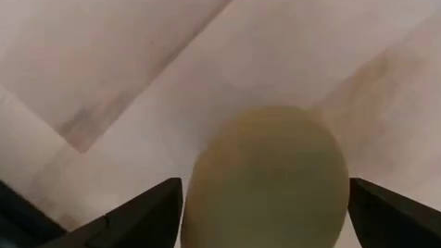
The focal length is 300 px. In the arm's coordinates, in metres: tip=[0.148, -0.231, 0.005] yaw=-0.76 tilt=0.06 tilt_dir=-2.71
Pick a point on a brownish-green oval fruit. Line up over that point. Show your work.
Brownish-green oval fruit: pixel (265, 199)
Where the gripper would land: (267, 194)
Offset right in the picture ≈ -0.002 m
Offset up in the picture ≈ 0.009 m
Picture right, in the arm's axes = (cos(yaw), sin(yaw)) = (cos(-0.76), sin(-0.76)) = (0.725, -0.689)
Picture up, in the arm's axes = (-sin(yaw), cos(yaw)) = (0.689, 0.725)
Move = offset right · picture right + offset up · picture up = -0.002 · (0.725, -0.689) + 0.009 · (0.689, 0.725) = (0.005, 0.008) m
Goal = tip + move = (0.148, -0.231) + (0.005, 0.008) = (0.153, -0.223) m
Length of the move = √(0.005² + 0.008²) = 0.009 m
Lined up before moving (within 0.02 m)? 0.009 < 0.02, so yes
